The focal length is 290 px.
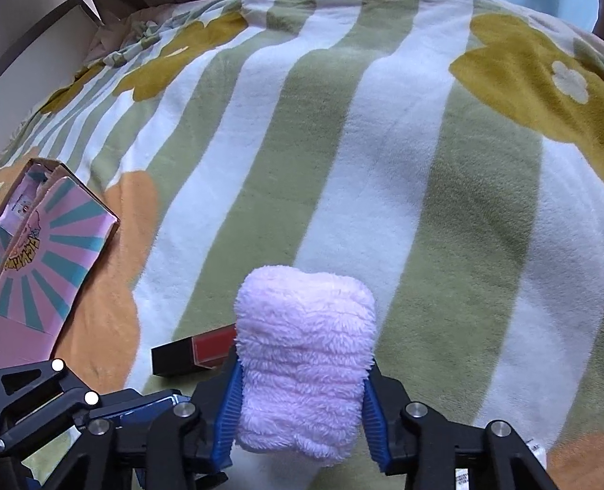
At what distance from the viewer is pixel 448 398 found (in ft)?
0.42

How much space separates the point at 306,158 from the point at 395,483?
0.730 ft

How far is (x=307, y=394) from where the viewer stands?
3.62 inches

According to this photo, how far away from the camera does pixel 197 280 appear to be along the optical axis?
0.689 feet

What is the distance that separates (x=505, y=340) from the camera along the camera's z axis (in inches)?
5.12

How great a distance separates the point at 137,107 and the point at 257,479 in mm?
458

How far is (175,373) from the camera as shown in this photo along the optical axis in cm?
17.7

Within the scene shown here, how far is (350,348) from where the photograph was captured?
94mm

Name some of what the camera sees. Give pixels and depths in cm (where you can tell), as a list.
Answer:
- pink towel [305,372]: 9.4 cm
- patterned carton [38,264]

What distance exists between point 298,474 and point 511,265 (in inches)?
7.04

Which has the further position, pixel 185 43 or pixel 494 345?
pixel 185 43

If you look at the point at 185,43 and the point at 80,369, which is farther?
the point at 185,43

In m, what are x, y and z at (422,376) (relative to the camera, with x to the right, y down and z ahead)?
(0.066, 0.069, 0.136)

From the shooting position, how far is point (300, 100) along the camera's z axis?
227 mm

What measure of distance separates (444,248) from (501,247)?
3.7cm

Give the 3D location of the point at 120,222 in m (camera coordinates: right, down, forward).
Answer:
(-0.190, -0.028, 0.265)

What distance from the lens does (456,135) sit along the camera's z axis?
0.17 metres
